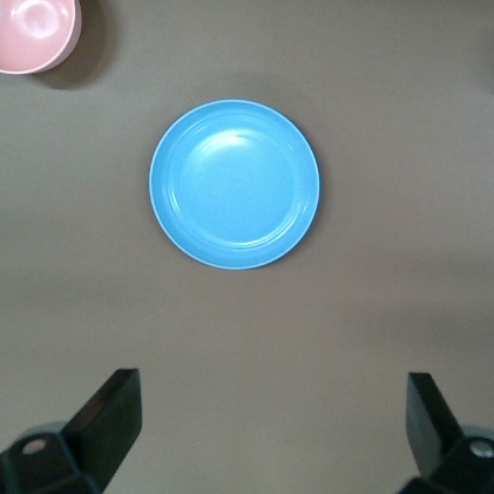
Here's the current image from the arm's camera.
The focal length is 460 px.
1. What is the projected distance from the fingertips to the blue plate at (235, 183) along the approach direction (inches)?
15.4
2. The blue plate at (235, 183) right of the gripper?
nope
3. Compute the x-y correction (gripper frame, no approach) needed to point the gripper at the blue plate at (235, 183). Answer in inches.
left by 2.9, up by 2.2
